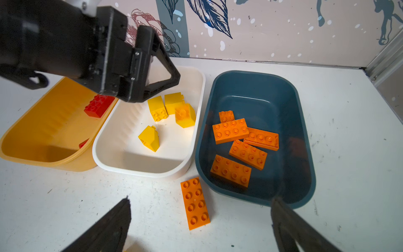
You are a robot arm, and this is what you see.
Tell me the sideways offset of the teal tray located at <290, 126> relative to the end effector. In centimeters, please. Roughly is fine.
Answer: 17 centimeters to the right
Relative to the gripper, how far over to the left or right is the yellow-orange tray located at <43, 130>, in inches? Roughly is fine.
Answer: 13 inches to the left
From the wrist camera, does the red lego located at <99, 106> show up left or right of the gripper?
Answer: Left
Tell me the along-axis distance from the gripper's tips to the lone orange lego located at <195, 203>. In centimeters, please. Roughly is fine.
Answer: 8 centimeters
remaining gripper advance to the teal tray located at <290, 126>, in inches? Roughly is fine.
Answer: 7 inches
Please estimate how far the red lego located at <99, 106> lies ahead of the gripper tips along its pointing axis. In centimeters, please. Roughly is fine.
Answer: 25 centimeters
